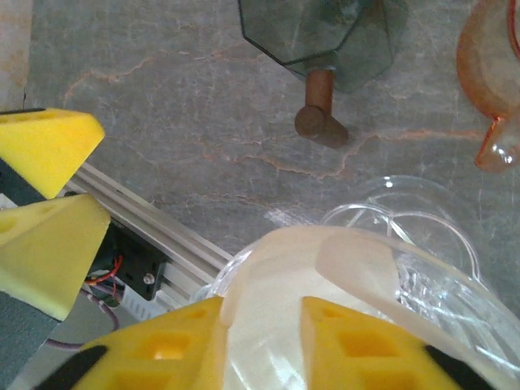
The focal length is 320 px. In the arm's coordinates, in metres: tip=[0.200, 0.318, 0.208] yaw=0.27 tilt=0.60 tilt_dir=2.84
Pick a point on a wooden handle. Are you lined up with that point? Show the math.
Wooden handle: at (314, 123)
Spot straight below the gripper: (381, 206)
Error right in the image: about -0.022 m
Error up in the image: about 0.061 m
Image right, in the arm's axes = (cos(yaw), sin(yaw)) = (cos(0.27), sin(0.27)) = (0.964, 0.267)
Image up, in the arm's axes = (-sin(yaw), cos(yaw)) = (-0.267, 0.964)
Move = error right * image right + error up * image up = -0.022 * (0.964, 0.267) + 0.061 * (-0.267, 0.964) = (-0.037, 0.053) m
Goal = tip + move = (0.200, 0.318) + (-0.037, 0.053) = (0.163, 0.371) m
Length of the move = sqrt((-0.037)^2 + 0.053^2) = 0.065 m
Lined up (within 0.02 m)? 0.065 >= 0.02, so no
